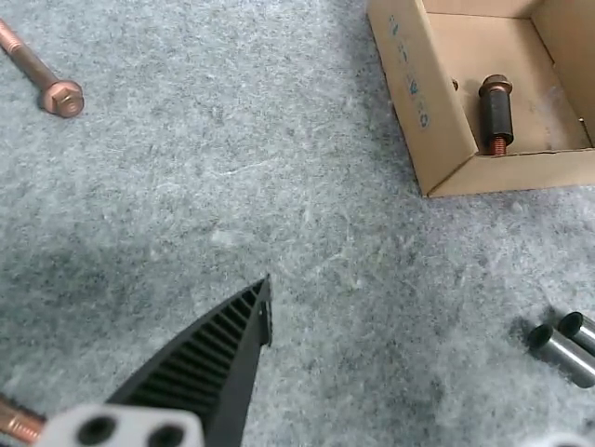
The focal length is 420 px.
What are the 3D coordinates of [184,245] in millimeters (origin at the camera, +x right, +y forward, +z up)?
(-57, 211, -12)

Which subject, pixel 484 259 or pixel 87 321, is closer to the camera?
pixel 87 321

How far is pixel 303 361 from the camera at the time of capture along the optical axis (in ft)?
0.663

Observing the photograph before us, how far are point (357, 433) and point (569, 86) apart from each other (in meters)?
0.291

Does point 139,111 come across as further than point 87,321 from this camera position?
Yes

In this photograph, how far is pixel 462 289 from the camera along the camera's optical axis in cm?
23.7

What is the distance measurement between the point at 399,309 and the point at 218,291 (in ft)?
0.313

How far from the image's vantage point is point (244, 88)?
0.256m

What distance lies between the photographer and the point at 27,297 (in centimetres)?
18.7

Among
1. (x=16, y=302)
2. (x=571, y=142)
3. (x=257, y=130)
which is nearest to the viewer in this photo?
(x=16, y=302)

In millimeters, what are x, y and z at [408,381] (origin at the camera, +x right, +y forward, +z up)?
(55, 210, -79)

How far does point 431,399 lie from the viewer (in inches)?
8.21

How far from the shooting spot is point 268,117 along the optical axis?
0.252m

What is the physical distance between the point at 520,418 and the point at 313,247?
13.6 centimetres

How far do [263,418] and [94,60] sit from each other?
0.700 feet

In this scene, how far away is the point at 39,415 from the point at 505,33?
384 millimetres

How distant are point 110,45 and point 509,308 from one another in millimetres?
276

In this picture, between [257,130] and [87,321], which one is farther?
[257,130]

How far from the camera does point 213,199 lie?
22.4 cm

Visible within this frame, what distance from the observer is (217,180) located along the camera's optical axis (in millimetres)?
229

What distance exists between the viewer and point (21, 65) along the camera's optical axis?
0.735 feet

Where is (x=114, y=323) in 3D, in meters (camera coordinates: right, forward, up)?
(-0.083, 0.191, -0.046)

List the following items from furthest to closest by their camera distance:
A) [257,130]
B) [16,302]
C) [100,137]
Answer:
[257,130] > [100,137] > [16,302]
